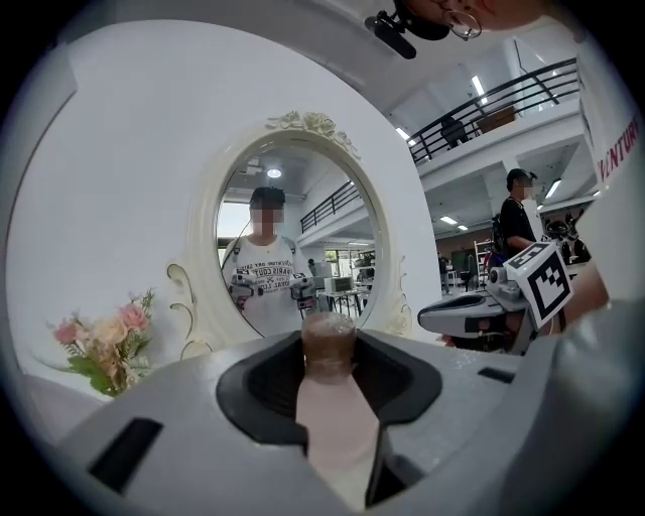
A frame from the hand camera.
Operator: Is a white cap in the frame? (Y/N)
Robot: N
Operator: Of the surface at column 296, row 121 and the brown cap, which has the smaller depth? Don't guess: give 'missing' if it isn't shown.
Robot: brown cap
